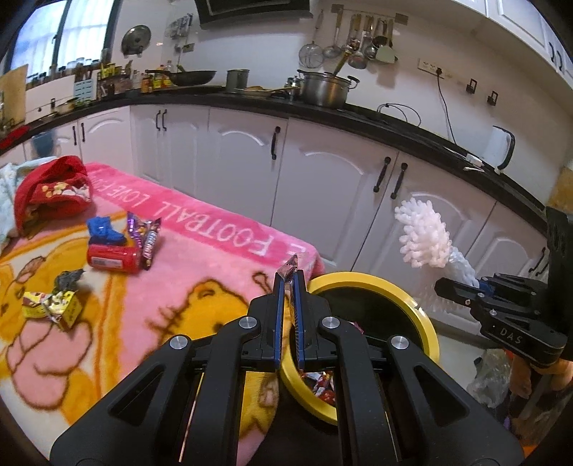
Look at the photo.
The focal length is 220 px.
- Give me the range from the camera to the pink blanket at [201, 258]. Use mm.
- 294 mm
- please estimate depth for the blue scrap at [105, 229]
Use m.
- 0.257 m
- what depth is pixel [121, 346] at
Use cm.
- 16.0 cm
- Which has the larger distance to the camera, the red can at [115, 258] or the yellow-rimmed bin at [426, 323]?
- the yellow-rimmed bin
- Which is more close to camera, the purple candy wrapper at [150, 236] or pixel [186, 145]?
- the purple candy wrapper at [150, 236]
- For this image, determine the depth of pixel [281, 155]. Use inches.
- 30.9 in
